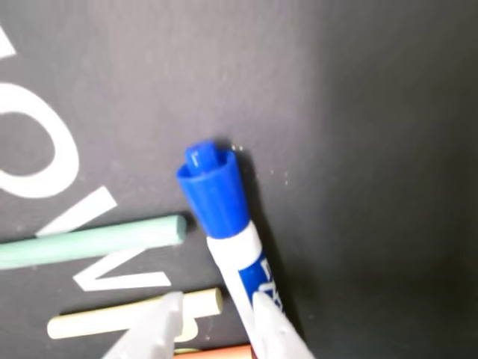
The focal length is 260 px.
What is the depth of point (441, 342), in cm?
12.5
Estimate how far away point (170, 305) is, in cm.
8.3
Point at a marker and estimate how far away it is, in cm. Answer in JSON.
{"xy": [210, 177], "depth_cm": 6.8}
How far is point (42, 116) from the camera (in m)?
0.080
